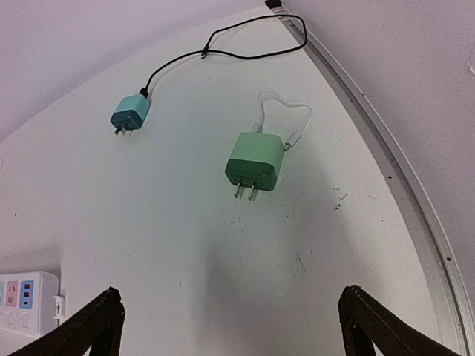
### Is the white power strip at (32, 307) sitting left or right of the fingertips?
From what I can see, left.

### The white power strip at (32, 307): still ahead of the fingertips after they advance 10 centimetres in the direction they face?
nope

